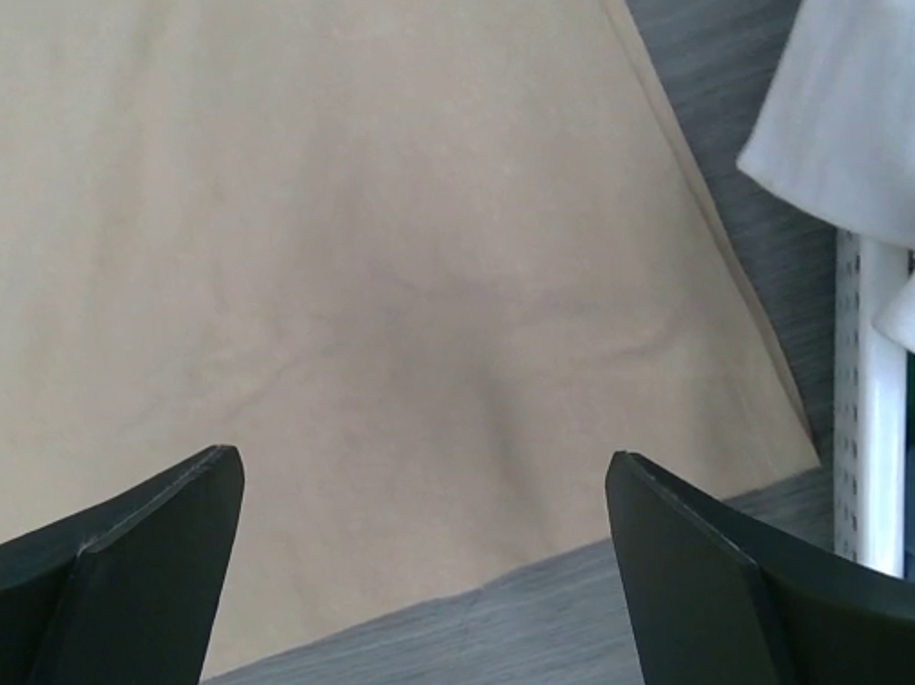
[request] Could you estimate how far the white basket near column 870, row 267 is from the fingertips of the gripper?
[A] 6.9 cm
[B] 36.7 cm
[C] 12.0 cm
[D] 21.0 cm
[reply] C
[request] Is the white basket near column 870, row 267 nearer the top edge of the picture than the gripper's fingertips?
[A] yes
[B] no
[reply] A
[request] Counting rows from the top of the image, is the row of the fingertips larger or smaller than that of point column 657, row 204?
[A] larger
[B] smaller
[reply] A
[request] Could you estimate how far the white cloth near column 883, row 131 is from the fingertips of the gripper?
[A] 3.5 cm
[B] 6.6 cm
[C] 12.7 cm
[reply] C
